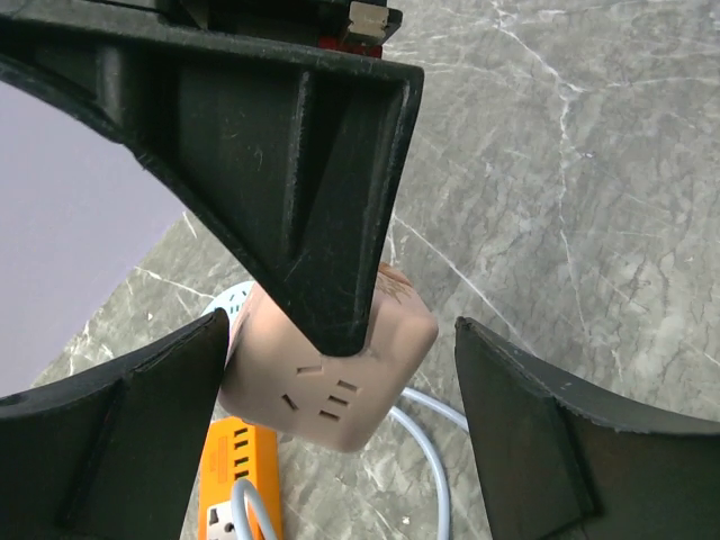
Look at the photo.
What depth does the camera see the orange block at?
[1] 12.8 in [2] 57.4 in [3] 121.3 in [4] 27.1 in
1

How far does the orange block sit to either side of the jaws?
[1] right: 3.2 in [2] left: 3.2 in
2

